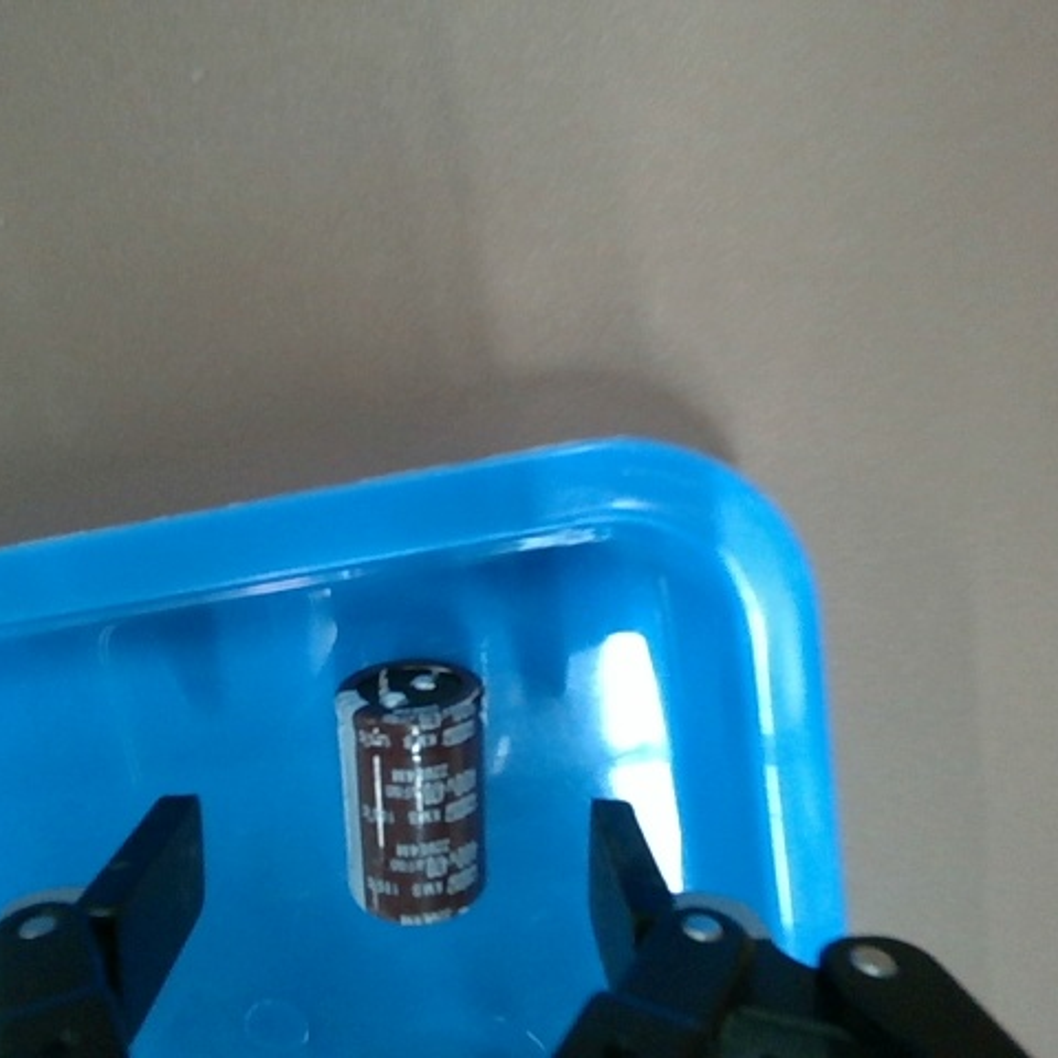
Edge to edge, the capacitor spans 28 mm.
The estimated length of the capacitor is 52 mm.
